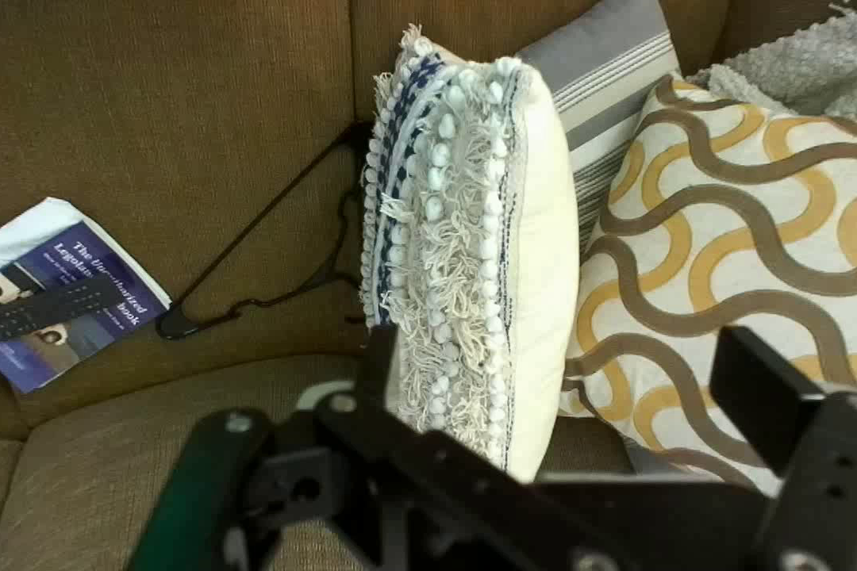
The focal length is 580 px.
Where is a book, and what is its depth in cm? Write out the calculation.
Position in the image: (78, 254)
Edge pixels: (19, 257), (82, 361)
Size in the image = √((82 - 19)² + (361 - 257)²) = 122 px
Actual size ≈ 16.1 cm
Depth = focal length × actual size / size in the image = 580 × 16.1 / 122 = 76.5 cm
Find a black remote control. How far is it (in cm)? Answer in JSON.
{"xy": [17, 318], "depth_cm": 74.9}
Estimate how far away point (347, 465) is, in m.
0.11
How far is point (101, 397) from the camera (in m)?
0.86
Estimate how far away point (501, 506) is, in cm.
8.1
